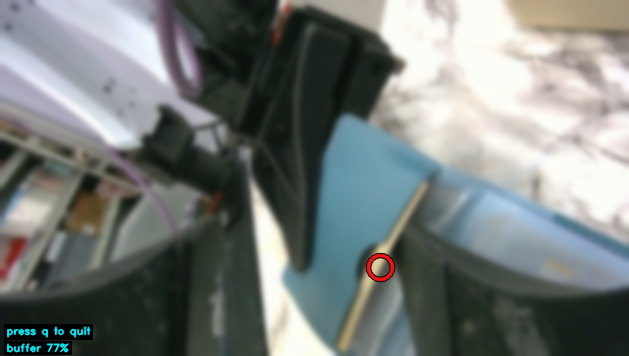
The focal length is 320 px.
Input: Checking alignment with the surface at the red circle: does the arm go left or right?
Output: right
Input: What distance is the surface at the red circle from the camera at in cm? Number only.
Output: 13.2
